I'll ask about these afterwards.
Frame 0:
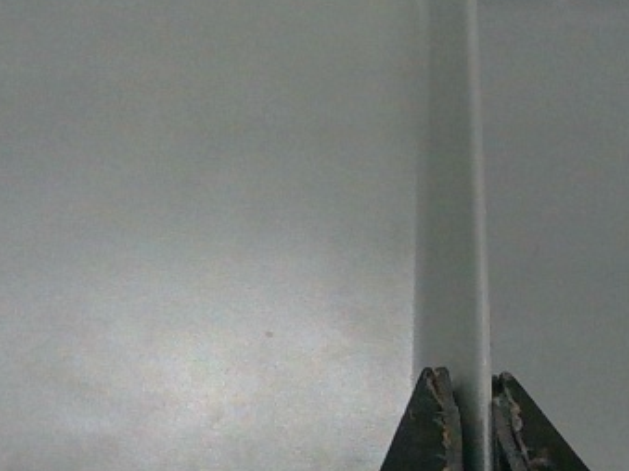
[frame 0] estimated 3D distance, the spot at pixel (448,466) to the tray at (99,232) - 74 mm
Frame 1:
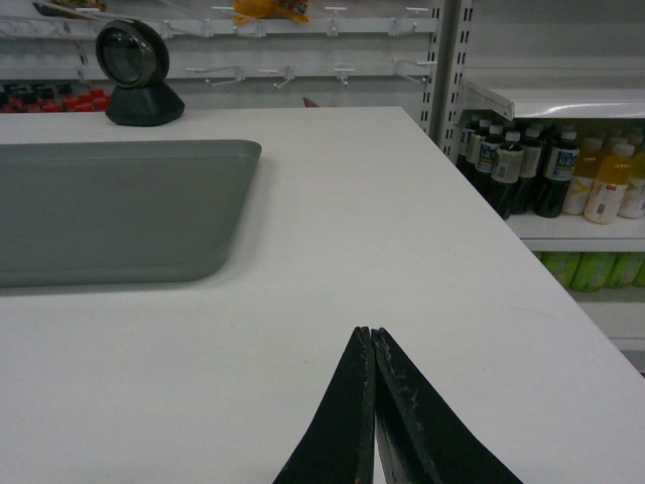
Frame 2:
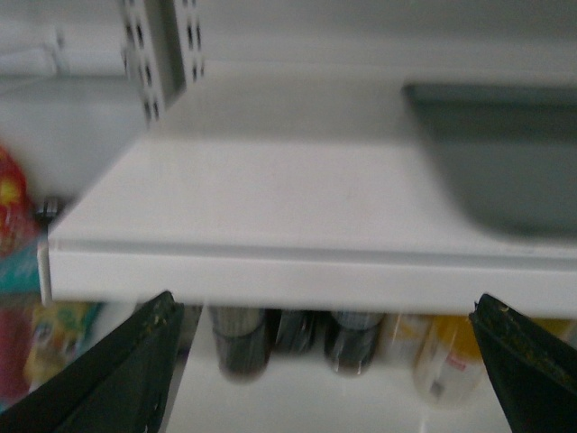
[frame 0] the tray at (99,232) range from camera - 126 mm
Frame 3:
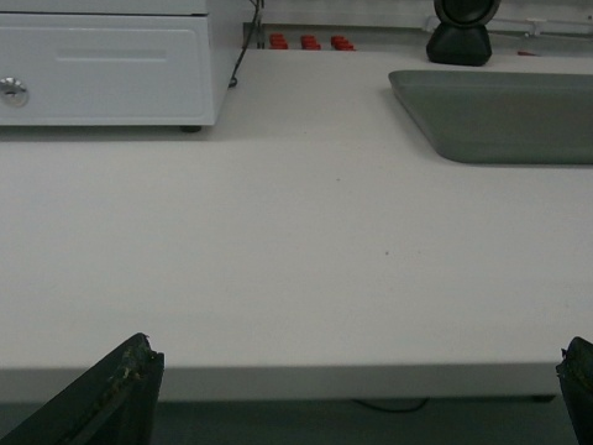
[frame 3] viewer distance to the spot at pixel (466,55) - 758 mm
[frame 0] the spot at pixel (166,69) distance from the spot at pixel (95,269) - 42 mm
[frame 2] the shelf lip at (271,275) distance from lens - 206 mm
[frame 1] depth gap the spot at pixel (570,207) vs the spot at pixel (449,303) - 799 mm
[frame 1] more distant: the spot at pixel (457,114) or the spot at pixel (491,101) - The spot at pixel (457,114)
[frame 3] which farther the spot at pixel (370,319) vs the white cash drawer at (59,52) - The white cash drawer at (59,52)
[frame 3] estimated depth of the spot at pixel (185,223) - 313 mm
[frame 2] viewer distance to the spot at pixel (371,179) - 267 mm
